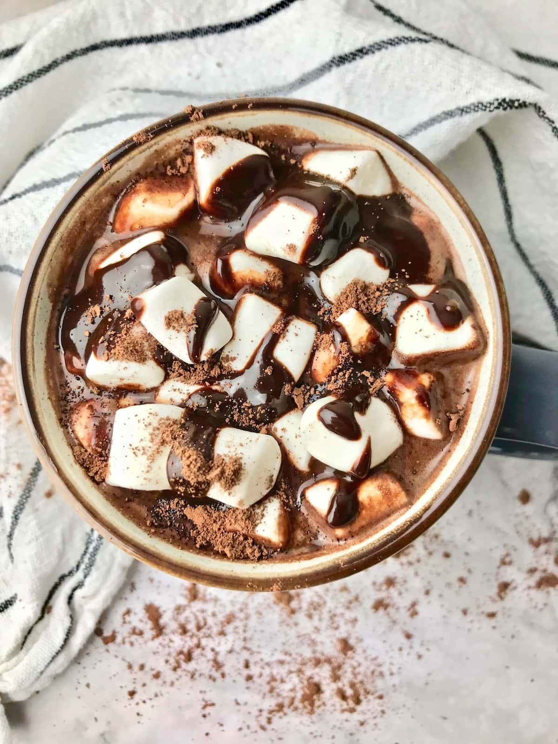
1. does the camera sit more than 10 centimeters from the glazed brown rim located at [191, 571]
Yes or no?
yes
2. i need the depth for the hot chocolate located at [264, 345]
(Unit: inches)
That's 7.3 inches.
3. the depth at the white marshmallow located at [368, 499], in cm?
I'd estimate 18.7 centimeters.
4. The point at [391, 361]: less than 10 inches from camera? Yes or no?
yes
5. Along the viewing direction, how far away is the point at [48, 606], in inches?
About 9.5 inches.
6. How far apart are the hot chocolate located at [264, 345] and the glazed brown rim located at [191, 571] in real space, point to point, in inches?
roughly 1.8 inches
